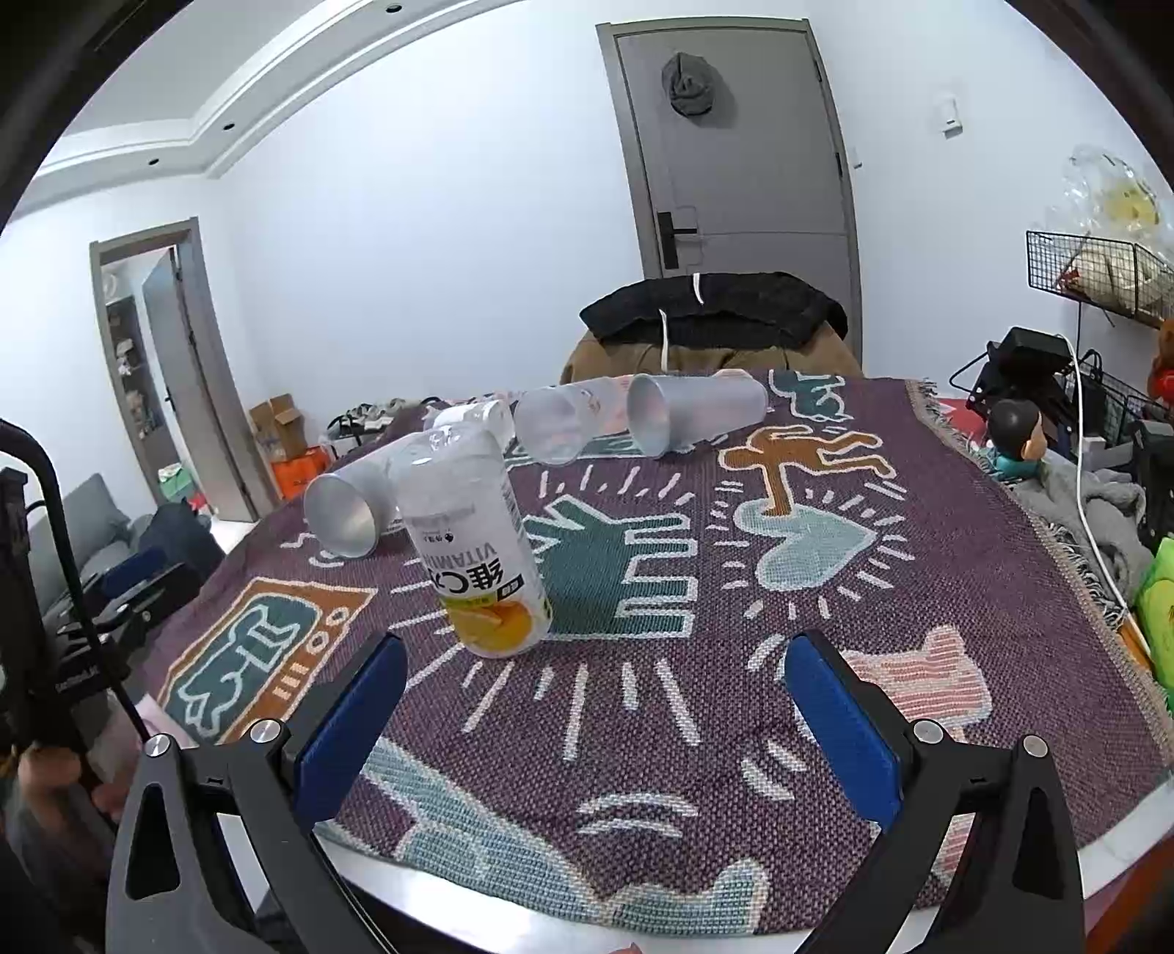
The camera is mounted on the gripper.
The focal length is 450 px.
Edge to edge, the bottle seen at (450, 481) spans six centimetres.
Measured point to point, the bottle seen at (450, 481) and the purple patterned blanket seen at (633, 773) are sixteen centimetres apart.
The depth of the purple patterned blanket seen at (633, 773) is eighteen centimetres.
